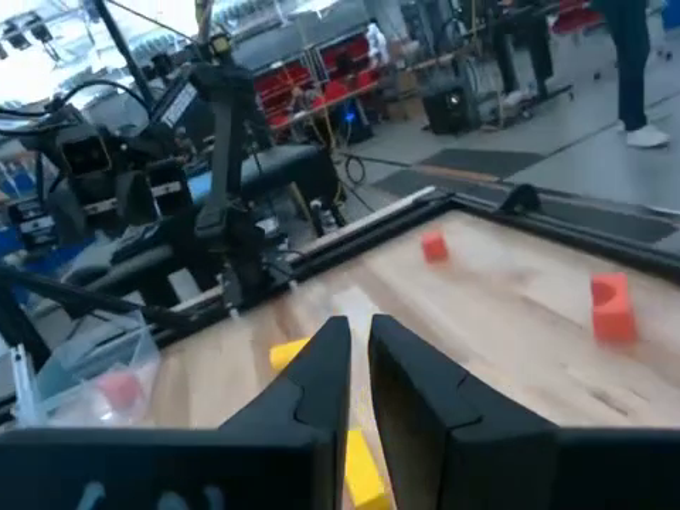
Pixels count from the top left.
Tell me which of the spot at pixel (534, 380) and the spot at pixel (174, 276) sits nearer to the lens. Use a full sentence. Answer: Depth-wise, of the spot at pixel (534, 380) and the spot at pixel (174, 276), the nearer is the spot at pixel (534, 380).
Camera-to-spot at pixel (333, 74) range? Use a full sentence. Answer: From the look of it, the spot at pixel (333, 74) is 4.5 metres from the camera.
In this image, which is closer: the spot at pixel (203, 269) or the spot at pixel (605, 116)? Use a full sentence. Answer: Of the spot at pixel (203, 269) and the spot at pixel (605, 116), the one in front from the camera's view is the spot at pixel (203, 269).
